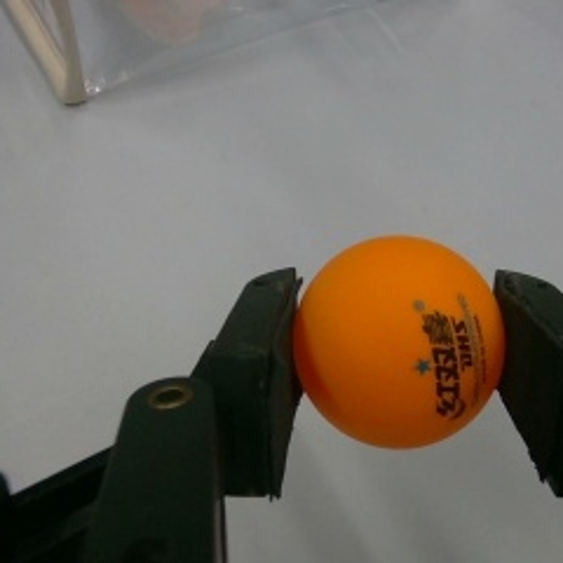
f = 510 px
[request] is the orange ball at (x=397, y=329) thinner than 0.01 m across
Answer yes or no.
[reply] no
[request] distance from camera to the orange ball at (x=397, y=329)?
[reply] 0.07 m
